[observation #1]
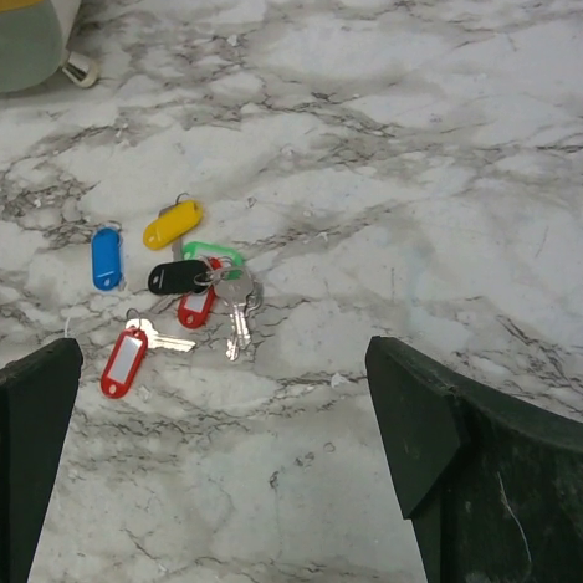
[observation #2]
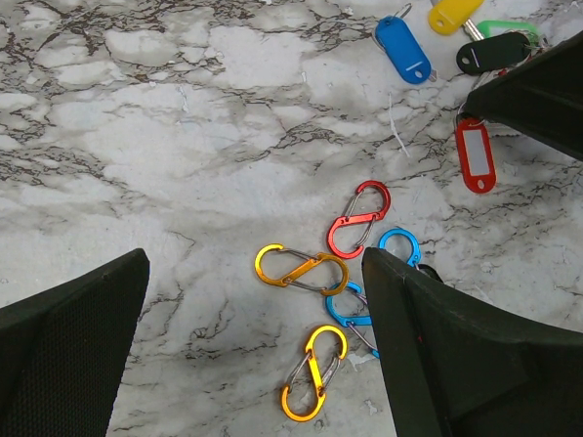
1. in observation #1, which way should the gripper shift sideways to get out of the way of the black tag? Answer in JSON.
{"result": "right"}
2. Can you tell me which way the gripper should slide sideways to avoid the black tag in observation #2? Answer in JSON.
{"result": "left"}
